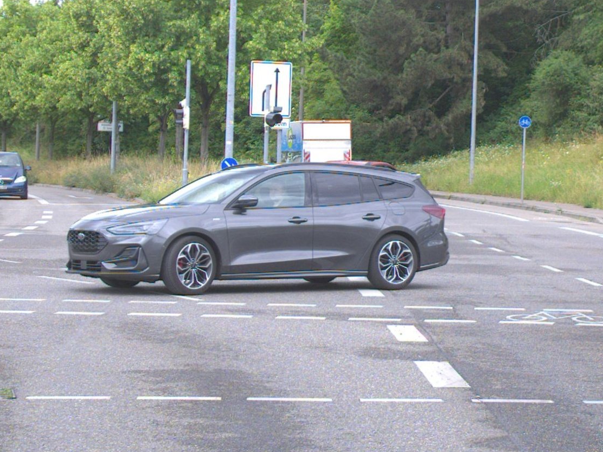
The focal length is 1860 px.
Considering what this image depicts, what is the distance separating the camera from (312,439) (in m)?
10.0

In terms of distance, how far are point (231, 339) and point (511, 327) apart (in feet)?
9.47

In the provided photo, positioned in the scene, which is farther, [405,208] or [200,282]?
[405,208]

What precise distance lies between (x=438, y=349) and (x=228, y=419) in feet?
13.7

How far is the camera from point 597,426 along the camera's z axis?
1070 centimetres

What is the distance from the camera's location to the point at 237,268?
20403mm

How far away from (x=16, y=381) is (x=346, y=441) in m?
3.12

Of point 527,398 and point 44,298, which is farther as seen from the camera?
point 44,298

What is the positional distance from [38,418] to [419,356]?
4.17m

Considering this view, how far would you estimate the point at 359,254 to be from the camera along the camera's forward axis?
2118cm

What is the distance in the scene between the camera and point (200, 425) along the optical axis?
10433mm

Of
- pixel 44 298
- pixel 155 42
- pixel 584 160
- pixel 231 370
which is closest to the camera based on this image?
pixel 231 370

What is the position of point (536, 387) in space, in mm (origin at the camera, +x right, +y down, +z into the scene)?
(1553, 1061, 12327)

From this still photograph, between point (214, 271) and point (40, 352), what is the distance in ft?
20.8

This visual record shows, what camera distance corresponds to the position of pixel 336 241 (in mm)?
21023

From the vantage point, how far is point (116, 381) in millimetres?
12272

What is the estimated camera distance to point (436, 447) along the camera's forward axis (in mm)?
9786

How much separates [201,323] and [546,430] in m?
6.69

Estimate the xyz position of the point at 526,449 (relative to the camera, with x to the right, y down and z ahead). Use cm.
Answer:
(116, 115, 965)

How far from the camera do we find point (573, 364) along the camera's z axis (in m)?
13.7

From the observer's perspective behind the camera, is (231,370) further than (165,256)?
No

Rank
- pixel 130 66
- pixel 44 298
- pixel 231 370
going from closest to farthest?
pixel 231 370 < pixel 44 298 < pixel 130 66

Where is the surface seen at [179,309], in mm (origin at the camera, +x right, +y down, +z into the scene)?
(-1190, 815, 18227)
